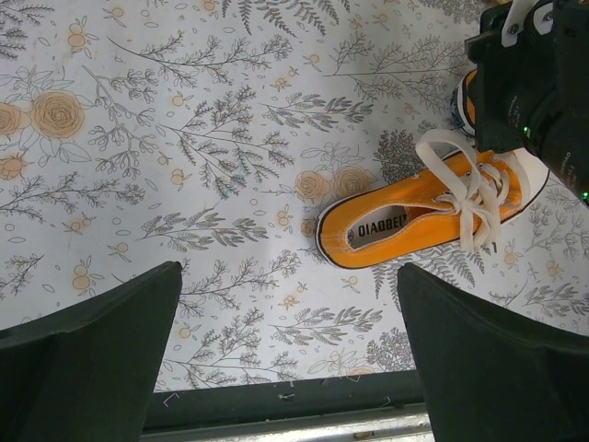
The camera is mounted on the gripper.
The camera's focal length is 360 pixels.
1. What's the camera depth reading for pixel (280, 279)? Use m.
0.33 metres, roughly.
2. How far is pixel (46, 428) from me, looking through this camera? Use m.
0.07 metres or so.
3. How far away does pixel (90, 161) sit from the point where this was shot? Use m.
I'd say 0.30 metres.
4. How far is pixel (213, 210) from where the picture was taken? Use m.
It's 0.32 metres away.
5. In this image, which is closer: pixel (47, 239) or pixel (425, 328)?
Going with pixel (425, 328).
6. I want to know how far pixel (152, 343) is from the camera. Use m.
It's roughly 0.12 metres from the lens.
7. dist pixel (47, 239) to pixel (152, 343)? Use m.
0.23 metres or so.
